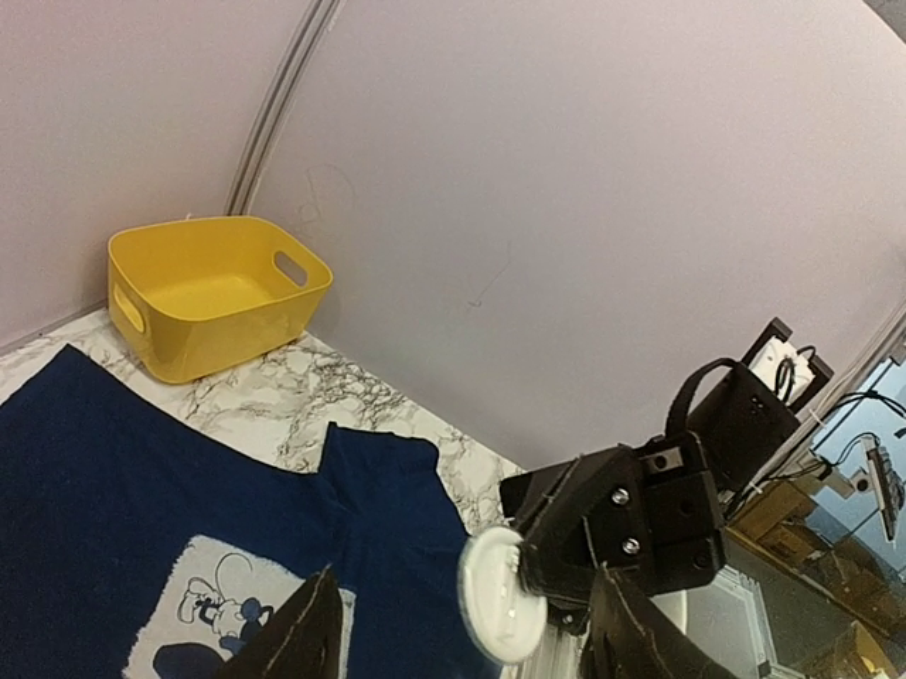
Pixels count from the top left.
For the fingertips to be even with the brooch at x=499, y=594, the arm must advance 0.8 in.
To be in line with the brooch at x=499, y=594, the fingertips should slide 0.4 in right.
